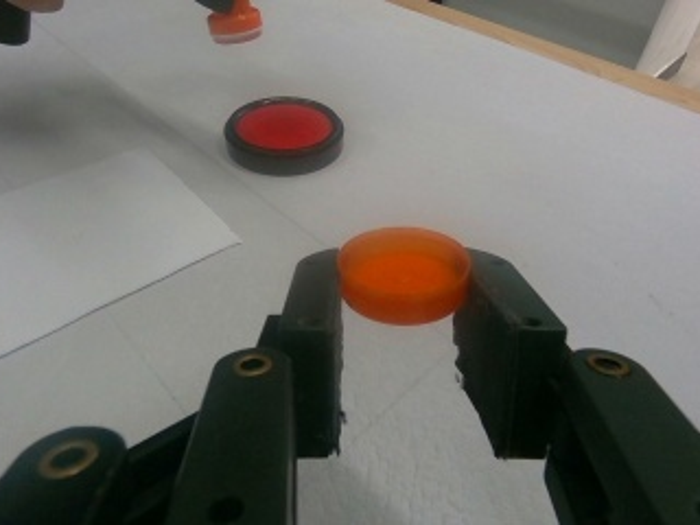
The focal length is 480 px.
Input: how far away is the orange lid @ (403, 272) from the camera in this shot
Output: About 9 centimeters
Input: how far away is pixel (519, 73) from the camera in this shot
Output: About 37 centimeters
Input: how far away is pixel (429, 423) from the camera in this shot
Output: About 16 centimeters
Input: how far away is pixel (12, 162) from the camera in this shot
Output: About 26 centimeters
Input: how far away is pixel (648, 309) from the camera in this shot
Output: About 20 centimeters
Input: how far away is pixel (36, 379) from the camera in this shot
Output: About 17 centimeters
